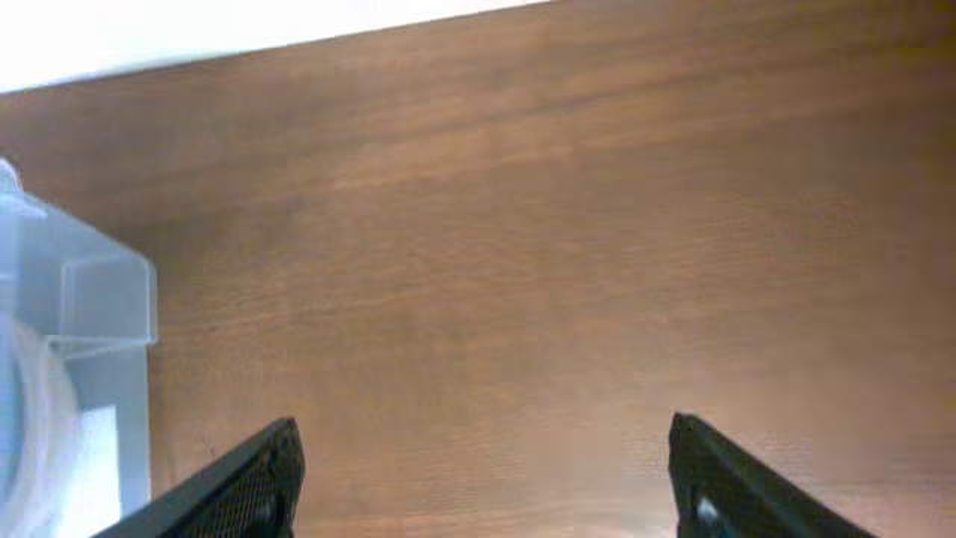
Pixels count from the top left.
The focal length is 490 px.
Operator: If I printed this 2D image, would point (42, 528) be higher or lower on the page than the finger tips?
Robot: lower
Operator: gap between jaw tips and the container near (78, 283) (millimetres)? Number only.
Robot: 412
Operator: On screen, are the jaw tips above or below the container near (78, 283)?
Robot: below
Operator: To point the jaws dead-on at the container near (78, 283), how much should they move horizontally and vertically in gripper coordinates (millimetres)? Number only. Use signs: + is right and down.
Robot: [-307, 94]
